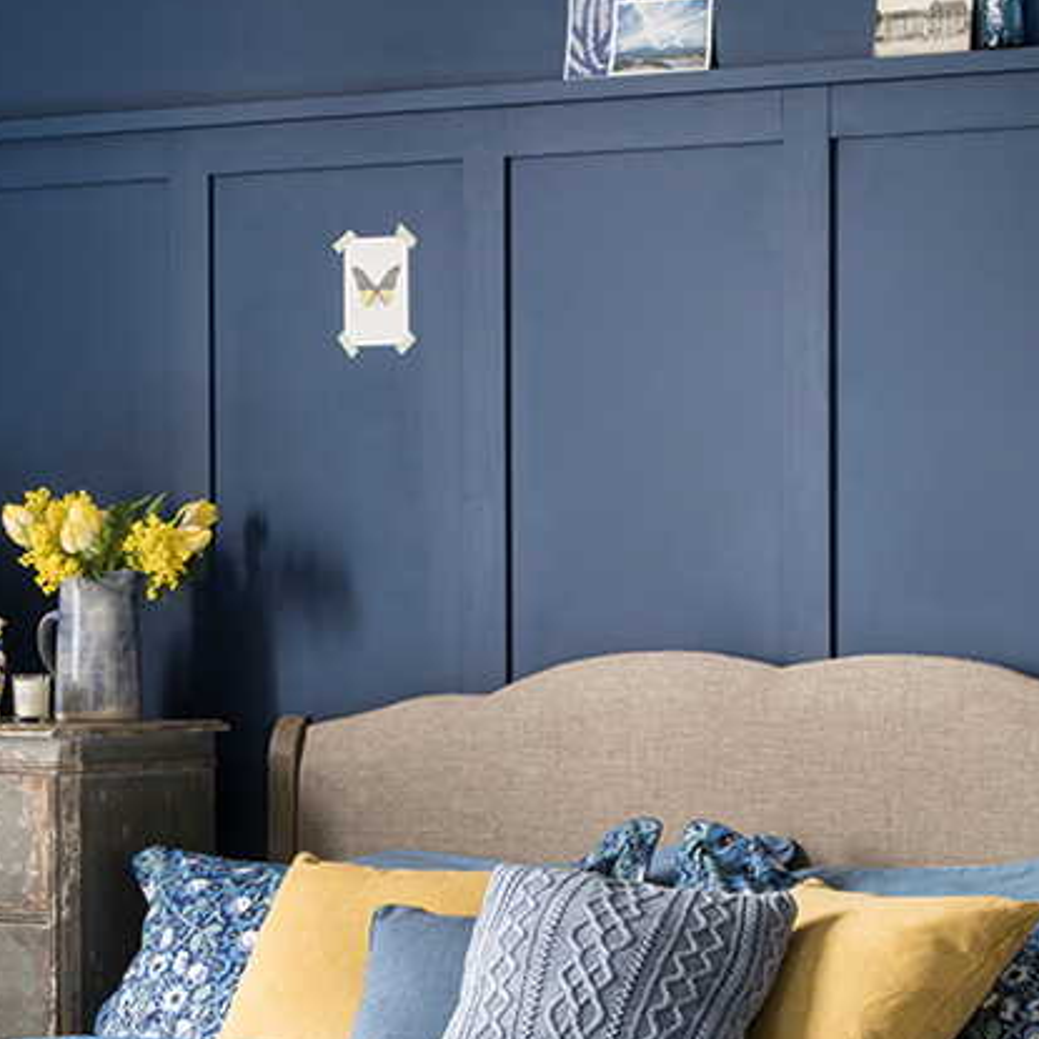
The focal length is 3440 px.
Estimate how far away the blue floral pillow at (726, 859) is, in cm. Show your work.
Endpoints: (658, 848), (801, 873)
True span ≈ 20.0 cm
Span in the image = √((801 − 658)² + (873 − 848)²) = 145 px
Distance = focal length × true span ÷ span in the image = 3440 × 20.0 ÷ 145 = 474.5 cm
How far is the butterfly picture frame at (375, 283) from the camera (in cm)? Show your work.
Endpoints: (399, 226), (404, 353)
True span ≈ 19.7 cm
Span in the image = √((404 − 399)² + (353 − 226)²) = 127 px
Distance = focal length × true span ÷ span in the image = 3440 × 19.7 ÷ 127 = 533.6 cm
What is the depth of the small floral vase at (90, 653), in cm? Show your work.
Endpoints: (82, 575), (82, 720)
True span ≈ 22.5 cm
Span in the image = 720 − 575 = 145 px
Distance = focal length × true span ÷ span in the image = 3440 × 22.5 ÷ 145 = 533.8 cm
